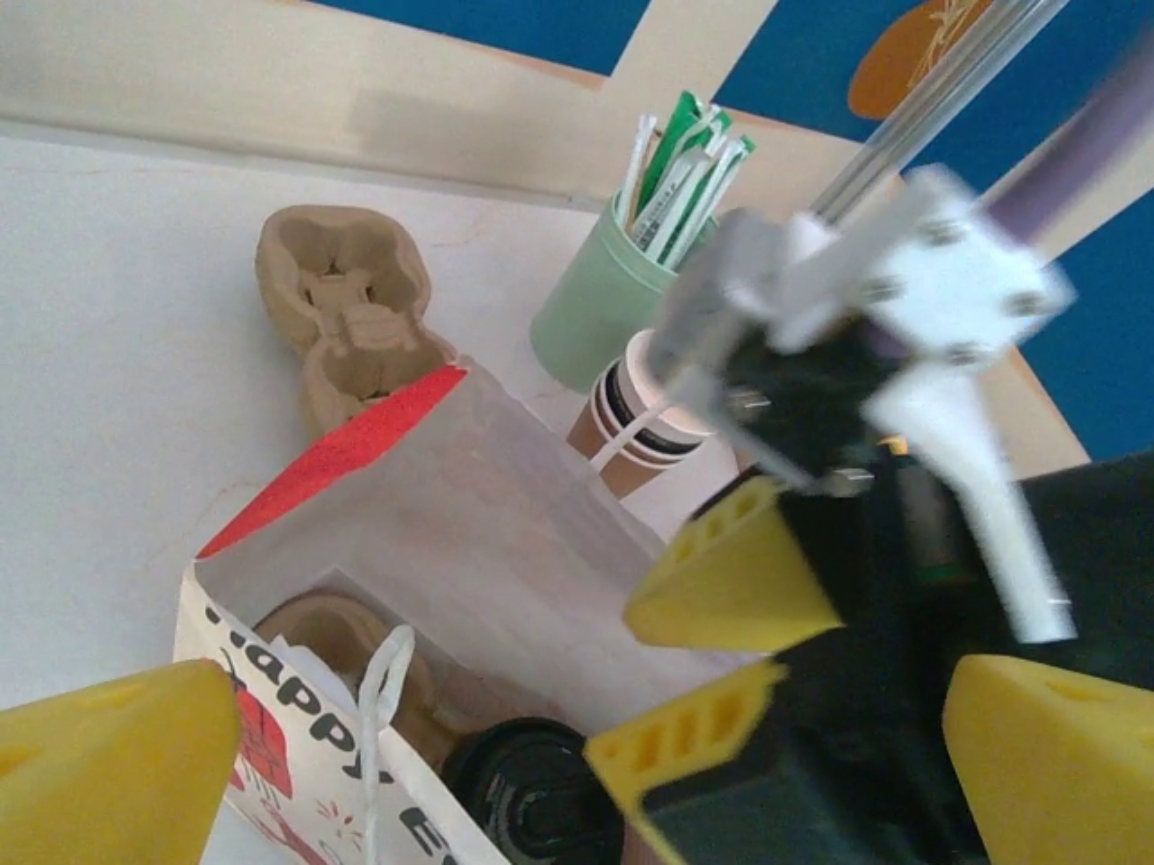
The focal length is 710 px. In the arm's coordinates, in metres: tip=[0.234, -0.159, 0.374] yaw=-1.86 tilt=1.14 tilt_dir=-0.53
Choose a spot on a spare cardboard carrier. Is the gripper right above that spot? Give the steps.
Spare cardboard carrier: pixel (352, 325)
Spot straight below the gripper: (375, 818)
Offset right in the picture ~ -0.029 m
Offset up in the picture ~ 0.298 m
Picture right, in the arm's axes = (cos(yaw), sin(yaw)) = (cos(-1.86), sin(-1.86)) = (-0.285, -0.958)
Picture up, in the arm's axes = (-sin(yaw), cos(yaw)) = (0.958, -0.285)
Move = offset right * picture right + offset up * picture up = -0.029 * (-0.285, -0.958) + 0.298 * (0.958, -0.285) = (0.294, -0.057) m
New position = tip + move = (0.234, -0.159) + (0.294, -0.057) = (0.528, -0.216) m
Distance to move = sqrt(0.294**2 + (-0.057)**2) = 0.299 m
Lined up (within 0.02 m)? 0.299 >= 0.02, so no
